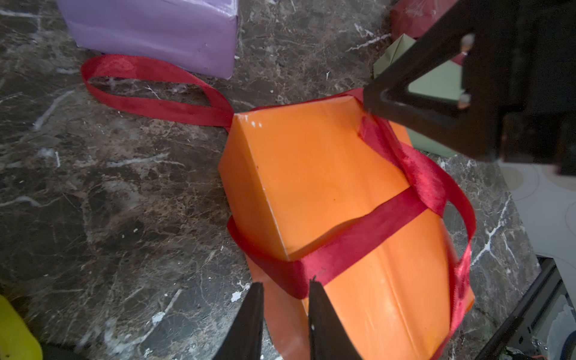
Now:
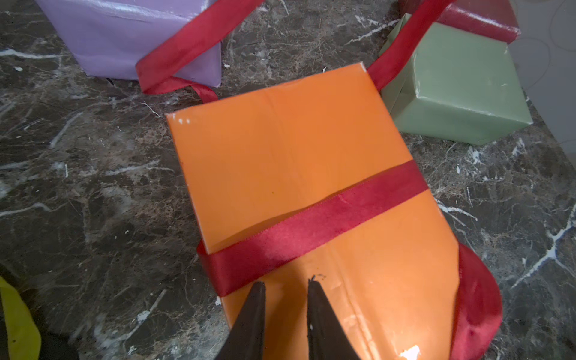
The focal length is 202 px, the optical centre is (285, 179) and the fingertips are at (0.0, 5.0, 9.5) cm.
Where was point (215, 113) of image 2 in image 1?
[281, 119]
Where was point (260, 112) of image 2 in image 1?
[318, 122]
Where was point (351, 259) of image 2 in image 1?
[391, 260]
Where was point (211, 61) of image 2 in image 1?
[227, 52]
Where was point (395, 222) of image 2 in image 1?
[416, 228]
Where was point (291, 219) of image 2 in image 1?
[355, 226]
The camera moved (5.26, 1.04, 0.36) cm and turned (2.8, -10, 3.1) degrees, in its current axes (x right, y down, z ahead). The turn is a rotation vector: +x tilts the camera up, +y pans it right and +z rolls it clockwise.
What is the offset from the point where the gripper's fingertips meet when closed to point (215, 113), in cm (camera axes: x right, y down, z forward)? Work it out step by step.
Match in image 1: (281, 119)
Lens distortion: small
Corrected for the turn = (281, 119) rotated by (-2.8, 10, -3.1) degrees = (313, 128)
Disparity in x = 313 - 215 = 98 px
Pixels from centre = 313 - 285 = 28 px
Depth = (focal length * move right - pixels from centre * move ahead) / disparity = (202 * 5.26 - 28 * 0.36) / 98 = (1062.52 - 10.08) / 98 = 1052.44 / 98 = 10.7 cm
Right of the camera ~ -3.7 cm
Down from the camera ~ -3.3 cm
Offset = (right, down, depth) - fingertips = (-3.7, -3.3, 10.7) - (0.0, 5.0, 9.5) = (-3.7, -8.3, 1.2) cm
Between the fingers? no
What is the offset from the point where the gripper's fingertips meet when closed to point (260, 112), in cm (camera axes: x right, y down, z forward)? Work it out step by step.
Match in image 1: (318, 122)
Lens distortion: small
Corrected for the turn = (318, 122) rotated by (-2.8, 10, -3.1) degrees = (352, 128)
Disparity in x = 352 - 260 = 92 px
Pixels from centre = 352 - 285 = 67 px
Depth = (focal length * move right - pixels from centre * move ahead) / disparity = (202 * 5.26 - 67 * 0.36) / 92 = (1062.52 - 24.12) / 92 = 1038.4 / 92 = 11.3 cm
Right of the camera = (x - centre x) * depth / focal length = (260 - 285) * 11.3 / 202 = -1.4 cm
Down from the camera = (y - centre y) * depth / focal length = (112 - 179) * 11.3 / 202 = -3.7 cm
Offset = (right, down, depth) - fingertips = (-1.4, -3.7, 11.3) - (0.0, 5.0, 9.5) = (-1.4, -8.7, 1.8) cm
Between the fingers? no
